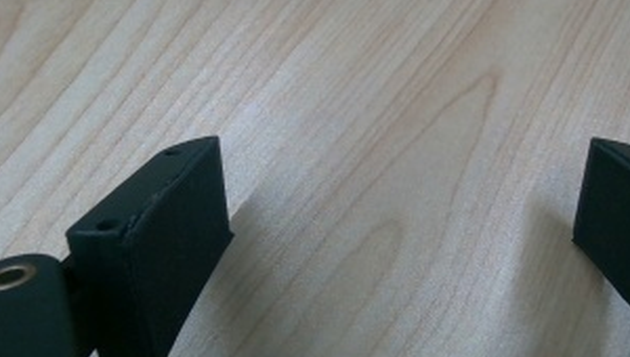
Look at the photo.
1. What's the depth of the spot at column 593, row 131 in this frame?
It's 10.7 centimetres away.
2. Are the camera and the spot at column 406, row 311 separated by more than 6 centimetres? (yes/no)
yes
3. Tell me the distance between the spot at column 523, row 13 and the spot at column 593, row 131.
It's about 4.1 centimetres.
4. What's the distance to the spot at column 591, row 227 from the camera position?
Around 8.6 centimetres.
5. How far away from the viewer does the spot at column 433, row 192 sit?
Around 10.5 centimetres.
